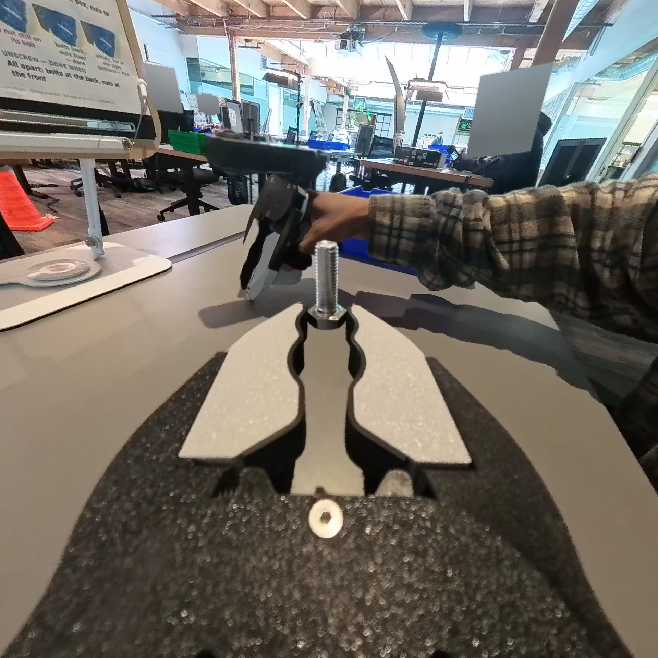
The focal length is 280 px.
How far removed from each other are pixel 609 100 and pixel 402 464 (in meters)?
6.53

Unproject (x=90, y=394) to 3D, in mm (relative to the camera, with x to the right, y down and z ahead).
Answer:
(-192, 53, 223)

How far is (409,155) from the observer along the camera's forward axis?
1694 mm

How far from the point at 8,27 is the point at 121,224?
3.10 meters

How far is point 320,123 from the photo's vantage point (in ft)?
14.18

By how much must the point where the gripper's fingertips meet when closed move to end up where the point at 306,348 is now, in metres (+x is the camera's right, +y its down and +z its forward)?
(-0.023, 0.031, 0.159)

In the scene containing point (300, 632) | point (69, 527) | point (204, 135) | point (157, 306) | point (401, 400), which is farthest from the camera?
point (204, 135)

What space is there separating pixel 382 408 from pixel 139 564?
5.7 cm

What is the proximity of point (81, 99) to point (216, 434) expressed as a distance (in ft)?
1.44

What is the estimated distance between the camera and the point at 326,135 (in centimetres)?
436.3

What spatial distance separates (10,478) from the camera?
168 mm

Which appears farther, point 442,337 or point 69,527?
point 442,337

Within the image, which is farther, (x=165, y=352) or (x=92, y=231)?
(x=92, y=231)

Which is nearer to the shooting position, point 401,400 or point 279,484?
point 401,400

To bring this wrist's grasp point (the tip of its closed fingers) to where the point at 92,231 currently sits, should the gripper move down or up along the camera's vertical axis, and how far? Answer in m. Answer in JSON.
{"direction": "up", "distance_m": 0.132}

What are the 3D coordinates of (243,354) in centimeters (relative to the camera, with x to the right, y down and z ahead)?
(-2.9, 0.9, 9.3)

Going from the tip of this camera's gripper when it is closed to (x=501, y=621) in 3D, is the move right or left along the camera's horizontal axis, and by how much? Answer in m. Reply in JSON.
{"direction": "right", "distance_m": 0.025}

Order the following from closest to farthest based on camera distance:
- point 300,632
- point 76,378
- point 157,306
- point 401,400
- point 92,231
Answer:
point 300,632 < point 401,400 < point 76,378 < point 157,306 < point 92,231

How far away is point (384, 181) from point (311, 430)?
196.3 cm

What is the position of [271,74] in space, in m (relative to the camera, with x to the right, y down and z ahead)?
(-0.523, -2.320, 2.517)

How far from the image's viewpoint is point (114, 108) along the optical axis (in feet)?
1.09

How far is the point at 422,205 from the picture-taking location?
317mm

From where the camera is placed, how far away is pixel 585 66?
4.71 meters

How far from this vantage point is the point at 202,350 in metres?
0.28

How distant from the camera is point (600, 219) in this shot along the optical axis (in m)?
0.28

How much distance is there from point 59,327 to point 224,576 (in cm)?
36.0

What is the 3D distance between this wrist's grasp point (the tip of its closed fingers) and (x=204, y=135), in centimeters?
248.7
